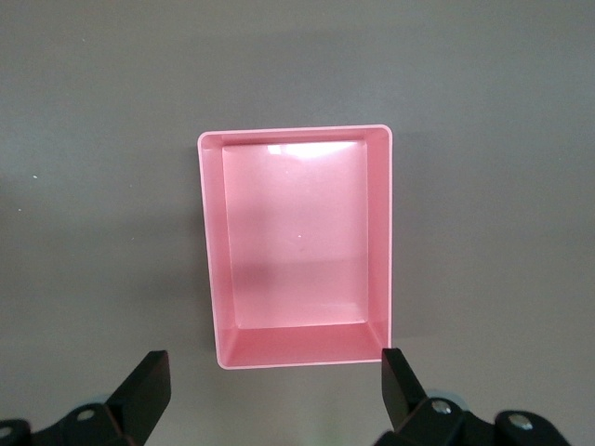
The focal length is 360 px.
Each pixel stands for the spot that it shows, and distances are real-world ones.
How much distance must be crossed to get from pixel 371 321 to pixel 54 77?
59.8 cm

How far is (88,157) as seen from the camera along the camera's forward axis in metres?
0.536

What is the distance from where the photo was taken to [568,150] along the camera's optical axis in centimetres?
54.7

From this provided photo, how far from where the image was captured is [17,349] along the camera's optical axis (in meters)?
0.590

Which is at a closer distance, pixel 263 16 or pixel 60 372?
pixel 263 16

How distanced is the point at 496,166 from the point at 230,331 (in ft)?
1.584

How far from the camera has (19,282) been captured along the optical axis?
22.39 inches

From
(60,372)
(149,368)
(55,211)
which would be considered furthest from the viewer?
(60,372)

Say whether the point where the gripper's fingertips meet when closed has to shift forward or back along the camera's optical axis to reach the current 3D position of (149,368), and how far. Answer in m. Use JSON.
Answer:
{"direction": "back", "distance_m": 0.032}

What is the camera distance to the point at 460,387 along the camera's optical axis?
618mm

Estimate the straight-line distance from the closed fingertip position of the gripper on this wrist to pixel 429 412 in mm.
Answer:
78

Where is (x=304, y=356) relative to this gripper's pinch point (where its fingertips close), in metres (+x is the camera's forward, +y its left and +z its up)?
(0.347, -0.018, -0.128)

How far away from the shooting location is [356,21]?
0.508m

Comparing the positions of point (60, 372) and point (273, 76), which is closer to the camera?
point (273, 76)

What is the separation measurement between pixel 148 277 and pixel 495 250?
1.826ft

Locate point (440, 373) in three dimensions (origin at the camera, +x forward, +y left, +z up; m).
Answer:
(0.612, -0.241, -0.255)

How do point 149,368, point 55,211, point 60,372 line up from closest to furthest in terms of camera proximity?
point 149,368
point 55,211
point 60,372

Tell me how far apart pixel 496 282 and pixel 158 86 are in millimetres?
608

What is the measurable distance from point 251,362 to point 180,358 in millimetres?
164

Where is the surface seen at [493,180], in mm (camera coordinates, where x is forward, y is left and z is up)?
(554, -300, 68)

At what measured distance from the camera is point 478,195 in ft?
1.829

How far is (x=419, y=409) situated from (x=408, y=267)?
49.2 cm

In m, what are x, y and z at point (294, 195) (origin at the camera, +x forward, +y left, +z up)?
(0.553, 0.008, 0.044)

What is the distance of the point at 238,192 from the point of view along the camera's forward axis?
0.552 m

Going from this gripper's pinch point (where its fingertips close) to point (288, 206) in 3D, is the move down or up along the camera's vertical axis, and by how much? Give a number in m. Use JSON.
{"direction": "up", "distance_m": 0.087}

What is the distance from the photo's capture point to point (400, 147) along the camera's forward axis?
21.33 inches

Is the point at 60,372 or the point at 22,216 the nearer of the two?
the point at 22,216
